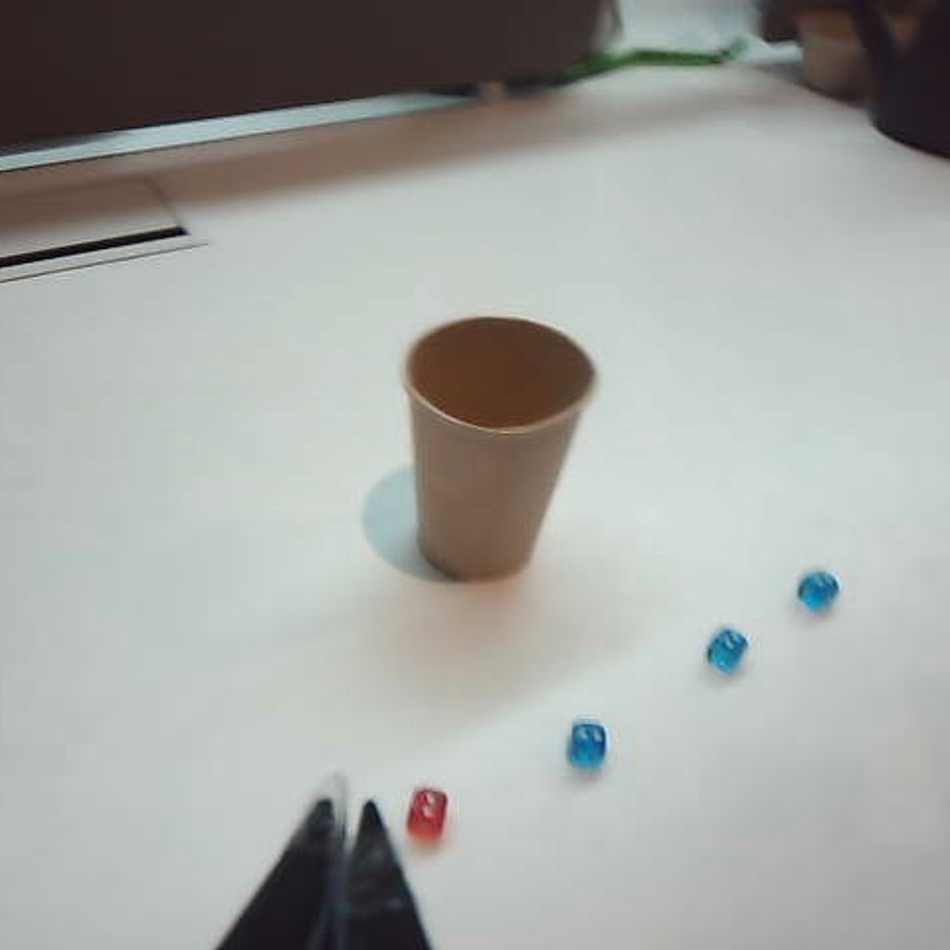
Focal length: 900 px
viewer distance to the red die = 28.7 centimetres.
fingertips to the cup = 22.3 centimetres.
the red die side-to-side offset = Right by 0.8 centimetres.
